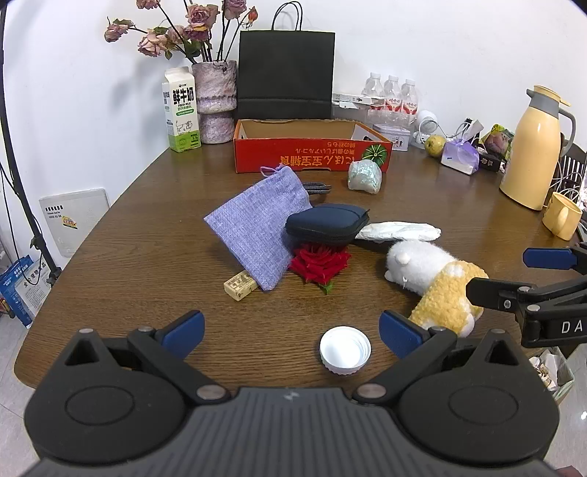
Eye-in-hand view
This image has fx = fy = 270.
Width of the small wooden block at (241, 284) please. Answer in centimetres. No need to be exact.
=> 3 cm
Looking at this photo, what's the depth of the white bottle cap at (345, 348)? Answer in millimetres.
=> 204 mm
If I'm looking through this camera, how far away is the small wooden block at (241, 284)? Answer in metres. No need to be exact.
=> 0.26 m
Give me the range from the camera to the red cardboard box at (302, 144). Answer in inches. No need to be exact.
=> 20 in
